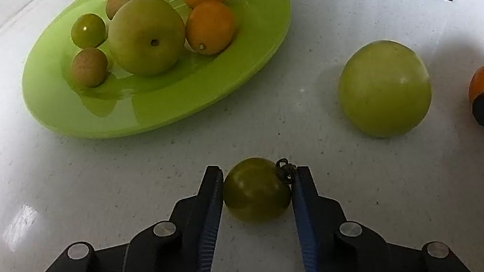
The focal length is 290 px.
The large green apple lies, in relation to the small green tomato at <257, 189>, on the right side of it in the image.
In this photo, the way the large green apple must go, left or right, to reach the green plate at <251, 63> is left.
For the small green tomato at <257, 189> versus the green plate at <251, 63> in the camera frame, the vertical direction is down.
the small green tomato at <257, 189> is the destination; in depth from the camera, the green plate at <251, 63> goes closer
